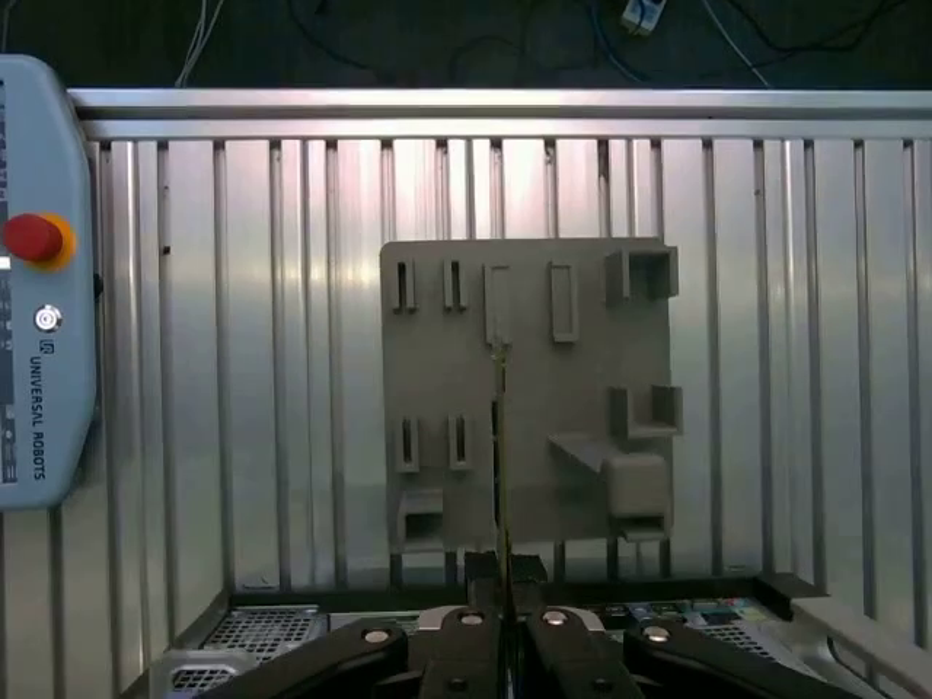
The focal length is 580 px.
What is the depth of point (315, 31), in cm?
122.6
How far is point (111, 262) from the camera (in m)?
0.41
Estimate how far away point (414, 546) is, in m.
0.37
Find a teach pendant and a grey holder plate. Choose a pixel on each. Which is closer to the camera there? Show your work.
Teach pendant: at (37, 293), depth: about 36.8 cm
Grey holder plate: at (583, 393), depth: about 41.4 cm
Comparison: 36.8 < 41.4
Answer: teach pendant
